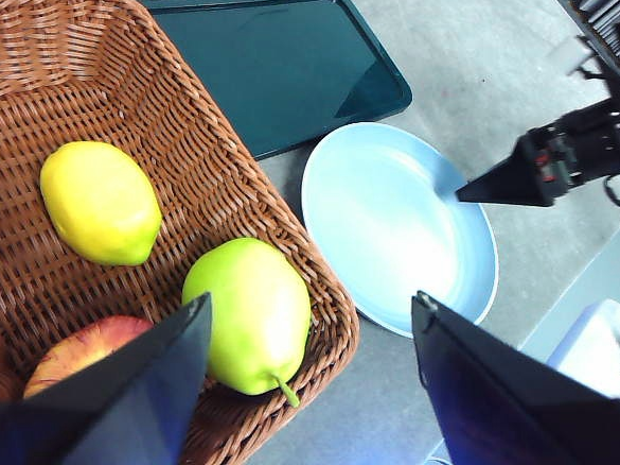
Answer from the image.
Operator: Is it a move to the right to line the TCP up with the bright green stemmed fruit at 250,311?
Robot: no
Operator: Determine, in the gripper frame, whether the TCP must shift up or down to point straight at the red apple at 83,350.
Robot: down
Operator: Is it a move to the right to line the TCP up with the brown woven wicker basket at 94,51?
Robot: no
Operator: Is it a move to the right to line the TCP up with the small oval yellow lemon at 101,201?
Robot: no
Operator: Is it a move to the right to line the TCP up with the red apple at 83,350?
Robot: no
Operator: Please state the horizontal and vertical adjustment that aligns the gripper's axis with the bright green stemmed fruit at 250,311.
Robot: 3.3 cm to the left, then 6.4 cm down
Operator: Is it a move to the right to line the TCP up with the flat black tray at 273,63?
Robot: no
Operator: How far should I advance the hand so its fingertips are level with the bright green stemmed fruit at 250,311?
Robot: 10.8 cm
